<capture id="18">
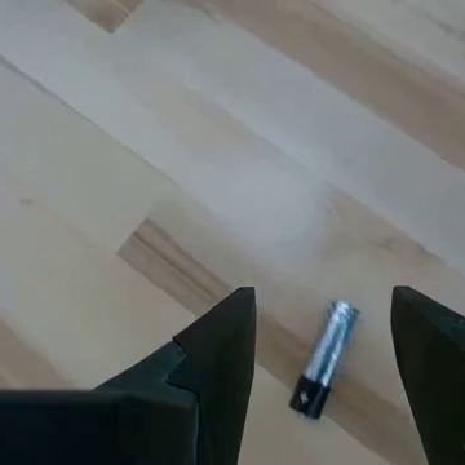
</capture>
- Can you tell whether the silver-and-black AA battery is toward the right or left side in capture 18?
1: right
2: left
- 1: right
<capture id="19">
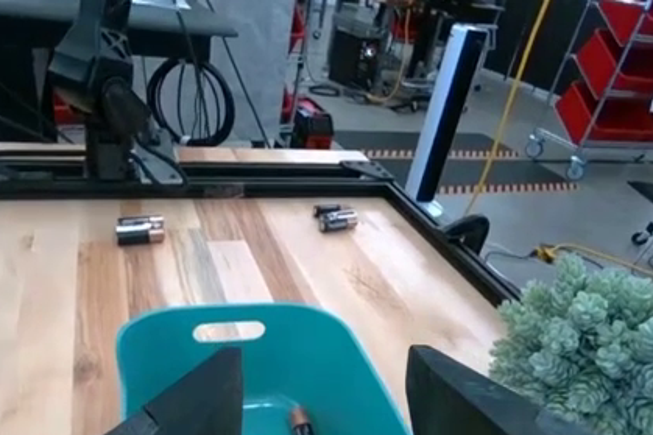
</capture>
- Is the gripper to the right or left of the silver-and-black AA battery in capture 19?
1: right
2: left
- 1: right
